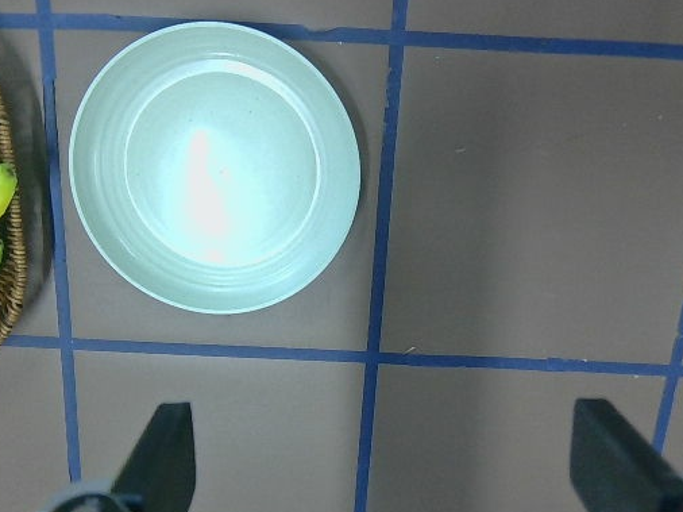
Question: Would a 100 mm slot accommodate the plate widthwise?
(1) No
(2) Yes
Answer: 1

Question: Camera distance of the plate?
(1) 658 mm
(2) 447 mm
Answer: 2

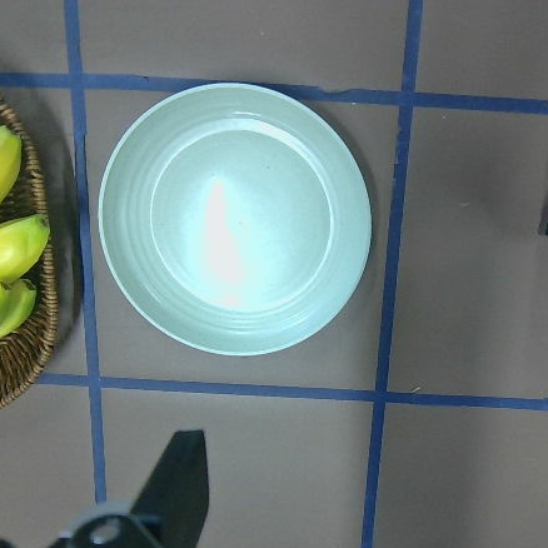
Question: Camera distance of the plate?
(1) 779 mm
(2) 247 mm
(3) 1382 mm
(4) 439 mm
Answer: 4

